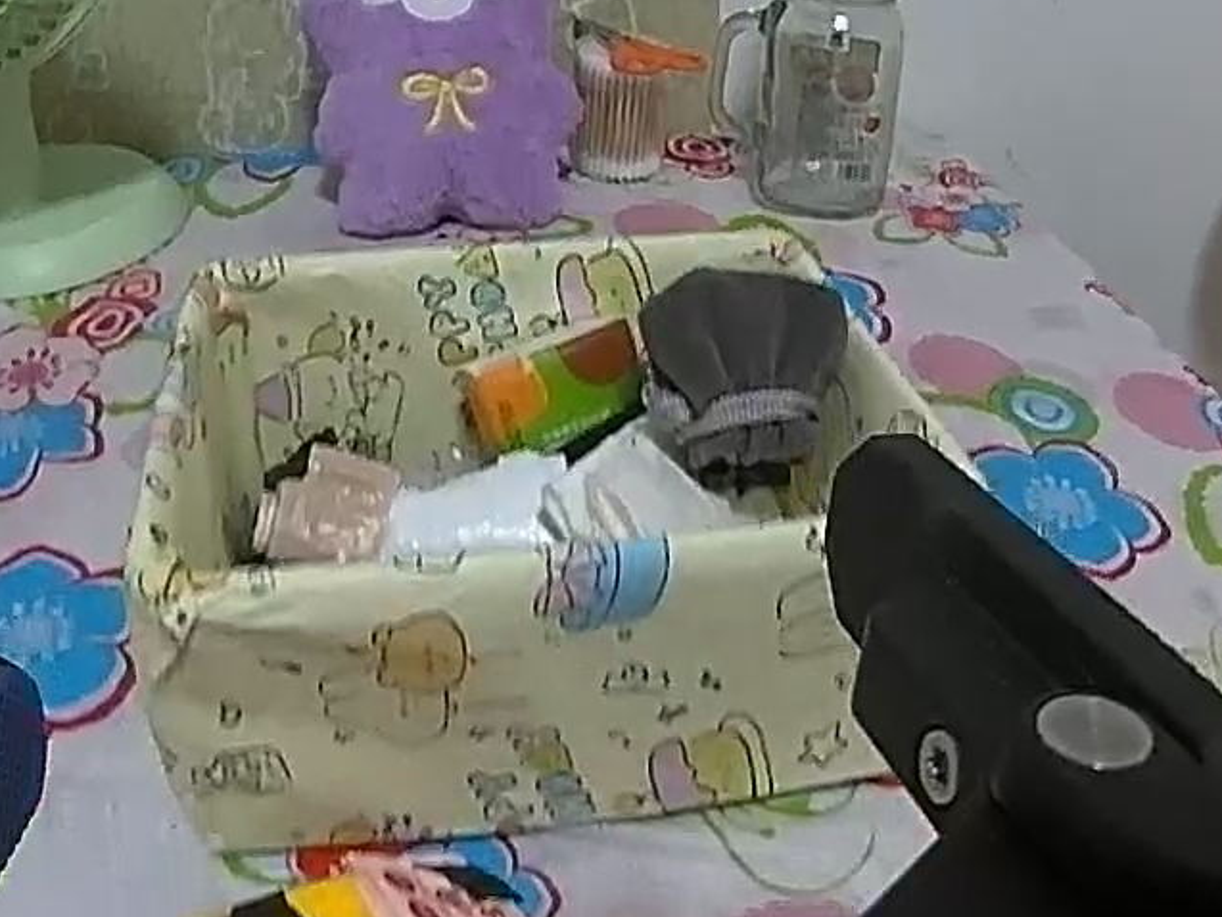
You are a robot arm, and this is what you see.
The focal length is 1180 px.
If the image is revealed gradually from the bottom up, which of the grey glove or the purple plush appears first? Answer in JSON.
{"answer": "the grey glove"}

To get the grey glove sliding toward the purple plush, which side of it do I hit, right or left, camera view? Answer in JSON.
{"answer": "right"}

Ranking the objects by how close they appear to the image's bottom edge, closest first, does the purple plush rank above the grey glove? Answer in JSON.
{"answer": "no"}

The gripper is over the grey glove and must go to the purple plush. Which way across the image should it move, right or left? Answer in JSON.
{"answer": "left"}

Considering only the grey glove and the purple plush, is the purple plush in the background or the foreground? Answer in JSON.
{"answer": "the background"}

